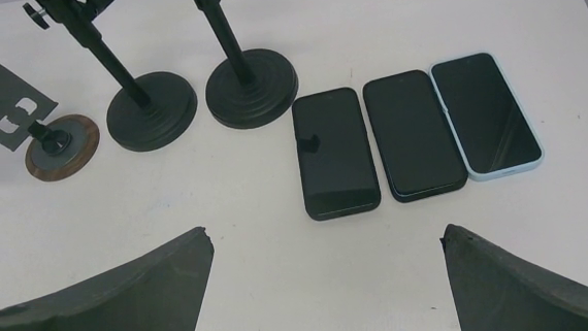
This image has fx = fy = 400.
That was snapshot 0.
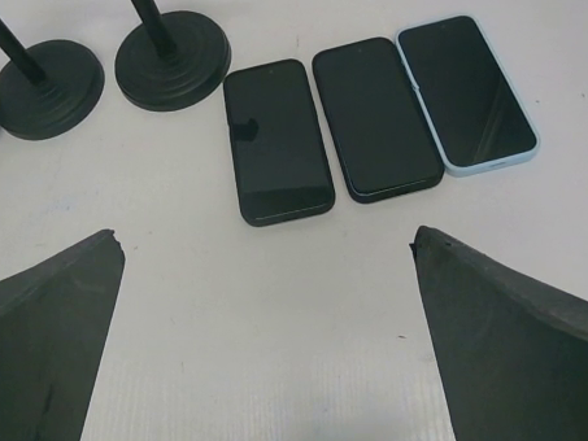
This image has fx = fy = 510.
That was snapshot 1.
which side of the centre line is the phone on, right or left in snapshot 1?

right

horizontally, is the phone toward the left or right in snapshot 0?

right

